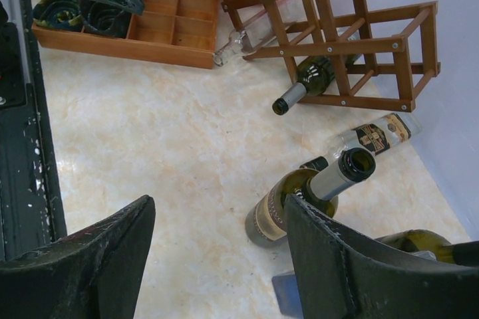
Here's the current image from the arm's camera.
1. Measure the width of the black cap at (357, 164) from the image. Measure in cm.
2.9 cm
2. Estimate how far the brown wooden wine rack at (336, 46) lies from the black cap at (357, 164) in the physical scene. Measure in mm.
304 mm
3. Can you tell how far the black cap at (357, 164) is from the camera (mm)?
244 mm
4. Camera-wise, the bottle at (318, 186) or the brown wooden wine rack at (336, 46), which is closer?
the bottle
